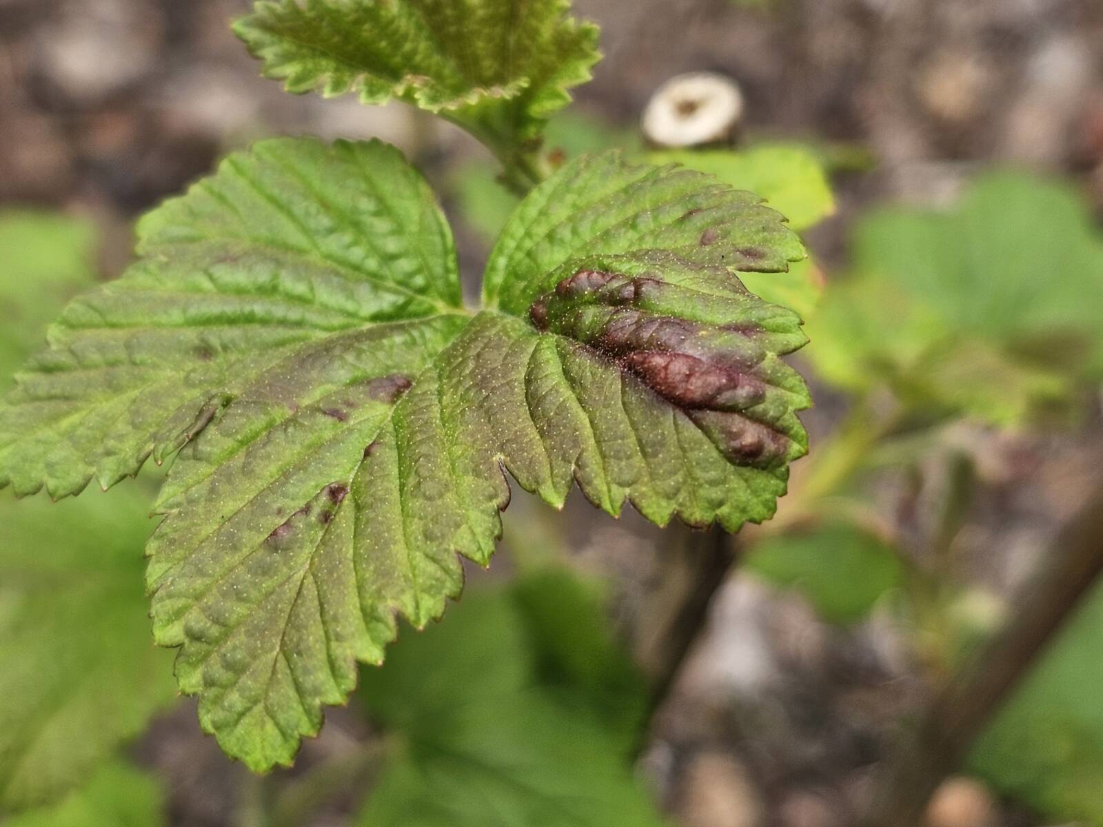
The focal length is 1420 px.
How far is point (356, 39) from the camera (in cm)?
12.2
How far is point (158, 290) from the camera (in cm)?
12.1
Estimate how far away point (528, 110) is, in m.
0.124
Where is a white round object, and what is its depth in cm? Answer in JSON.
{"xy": [693, 110], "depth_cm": 14.0}
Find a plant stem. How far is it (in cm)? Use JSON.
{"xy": [682, 604], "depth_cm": 16.5}
